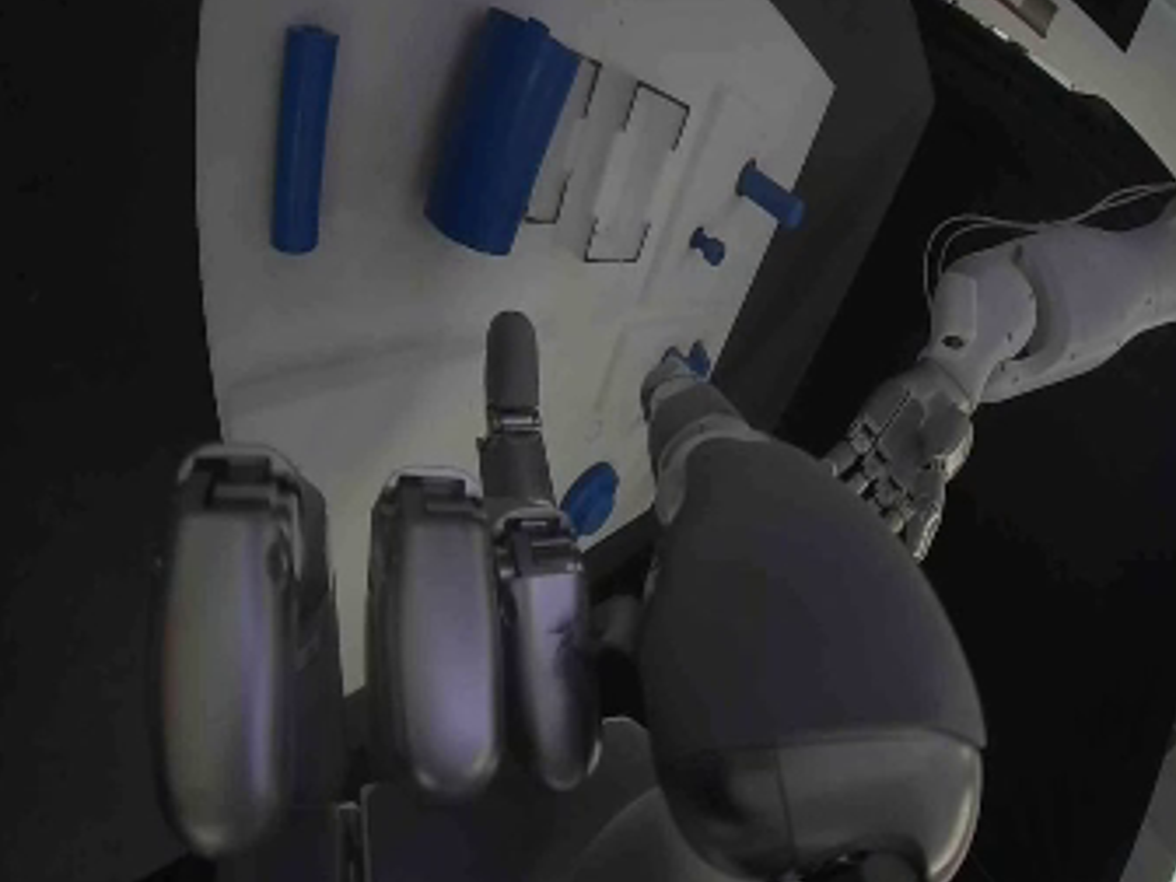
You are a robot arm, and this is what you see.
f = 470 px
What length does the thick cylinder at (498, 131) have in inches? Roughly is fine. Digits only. 2
